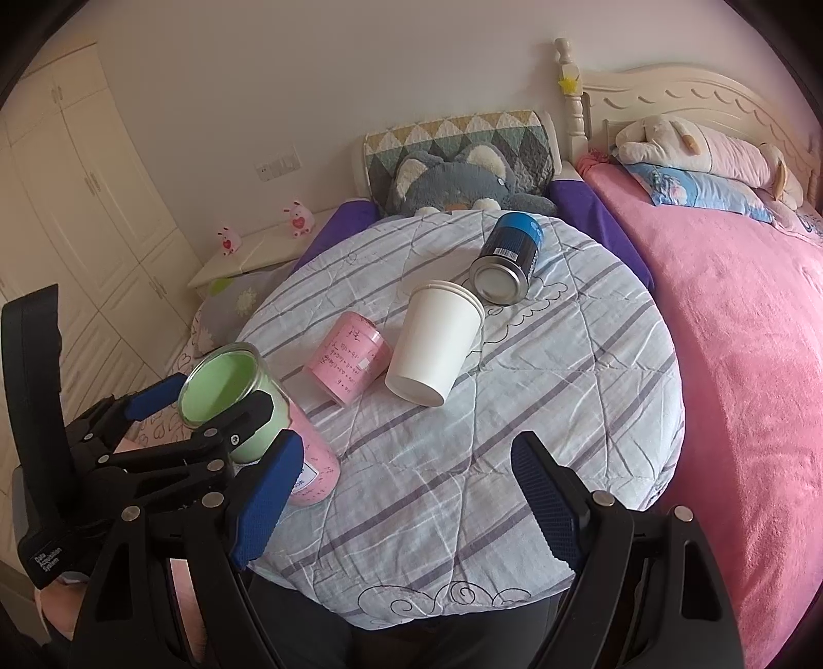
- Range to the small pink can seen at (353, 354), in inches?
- around 10.7 in
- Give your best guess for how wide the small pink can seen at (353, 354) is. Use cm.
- around 6.8 cm
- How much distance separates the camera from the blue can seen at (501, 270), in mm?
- around 296 mm
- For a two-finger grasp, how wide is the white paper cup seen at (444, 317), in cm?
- around 5.9 cm
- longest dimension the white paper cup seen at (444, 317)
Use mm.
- around 106 mm
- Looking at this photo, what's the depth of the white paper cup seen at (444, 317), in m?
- around 0.260 m
